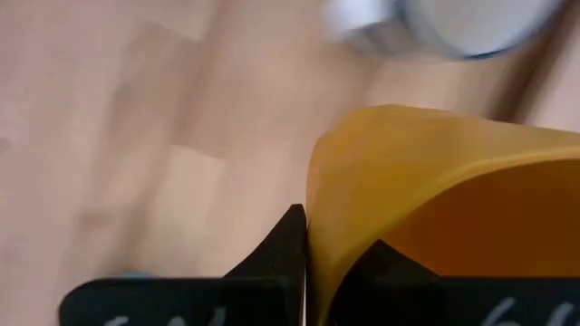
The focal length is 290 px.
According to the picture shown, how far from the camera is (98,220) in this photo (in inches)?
9.43

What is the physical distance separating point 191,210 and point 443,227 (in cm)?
19.6

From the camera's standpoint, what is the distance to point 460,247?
0.408 ft

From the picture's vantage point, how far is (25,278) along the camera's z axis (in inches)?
9.51

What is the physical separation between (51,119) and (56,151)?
0.081 feet

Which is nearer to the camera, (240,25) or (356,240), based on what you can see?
(356,240)

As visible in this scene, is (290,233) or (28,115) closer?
(290,233)

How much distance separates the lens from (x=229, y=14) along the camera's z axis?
0.219 meters

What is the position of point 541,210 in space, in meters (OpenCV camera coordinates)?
(0.097, 0.018, 0.111)

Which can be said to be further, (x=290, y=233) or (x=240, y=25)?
(x=240, y=25)

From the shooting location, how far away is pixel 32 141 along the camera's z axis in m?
0.217

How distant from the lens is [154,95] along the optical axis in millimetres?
224

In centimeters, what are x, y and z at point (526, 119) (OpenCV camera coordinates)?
(19.2, -3.6, 23.3)

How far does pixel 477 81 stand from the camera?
10.57 inches

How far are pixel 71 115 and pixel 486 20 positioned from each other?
27.7 cm

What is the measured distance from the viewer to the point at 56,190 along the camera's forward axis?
22.9 cm

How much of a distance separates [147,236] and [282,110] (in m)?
0.157

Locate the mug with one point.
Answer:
(390, 154)
